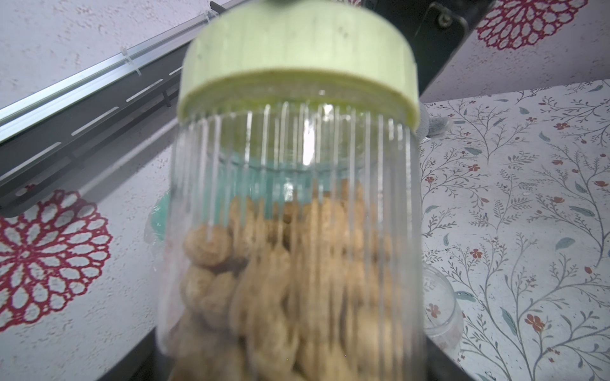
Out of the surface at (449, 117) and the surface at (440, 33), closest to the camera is the surface at (440, 33).
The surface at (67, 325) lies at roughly thirty-five centimetres from the camera.
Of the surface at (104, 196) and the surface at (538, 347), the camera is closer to the surface at (538, 347).
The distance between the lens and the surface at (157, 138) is forty-four centimetres.
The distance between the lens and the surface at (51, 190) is thirty-three centimetres.
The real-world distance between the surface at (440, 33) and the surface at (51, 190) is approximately fifty centimetres.
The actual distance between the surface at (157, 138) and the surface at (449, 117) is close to sixty-nine centimetres.
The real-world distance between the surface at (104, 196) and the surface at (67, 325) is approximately twenty-one centimetres.
